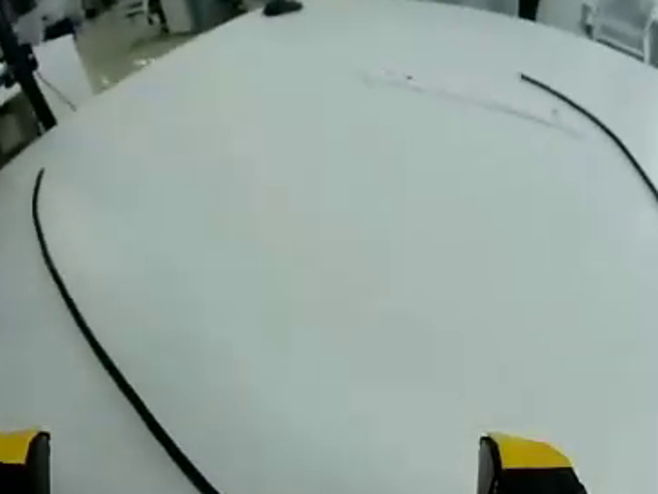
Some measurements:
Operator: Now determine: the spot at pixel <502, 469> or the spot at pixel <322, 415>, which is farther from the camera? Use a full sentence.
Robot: Of the spot at pixel <502, 469> and the spot at pixel <322, 415>, the more remote from the camera is the spot at pixel <322, 415>.
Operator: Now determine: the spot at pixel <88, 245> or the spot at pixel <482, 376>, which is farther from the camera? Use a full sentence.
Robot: Of the spot at pixel <88, 245> and the spot at pixel <482, 376>, the more remote from the camera is the spot at pixel <88, 245>.
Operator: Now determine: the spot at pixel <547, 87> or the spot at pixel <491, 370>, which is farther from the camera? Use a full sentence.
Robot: Of the spot at pixel <547, 87> and the spot at pixel <491, 370>, the more remote from the camera is the spot at pixel <547, 87>.
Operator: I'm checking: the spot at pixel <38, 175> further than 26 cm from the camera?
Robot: Yes
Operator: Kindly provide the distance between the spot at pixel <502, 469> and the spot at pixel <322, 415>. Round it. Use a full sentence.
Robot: distance from the spot at pixel <502, 469> to the spot at pixel <322, 415> is roughly 12 cm
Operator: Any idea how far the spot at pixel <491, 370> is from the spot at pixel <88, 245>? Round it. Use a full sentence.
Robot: The distance of the spot at pixel <491, 370> from the spot at pixel <88, 245> is about 32 cm.
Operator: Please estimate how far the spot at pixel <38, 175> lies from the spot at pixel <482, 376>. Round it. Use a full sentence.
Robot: The distance from the spot at pixel <38, 175> to the spot at pixel <482, 376> is 53 cm.
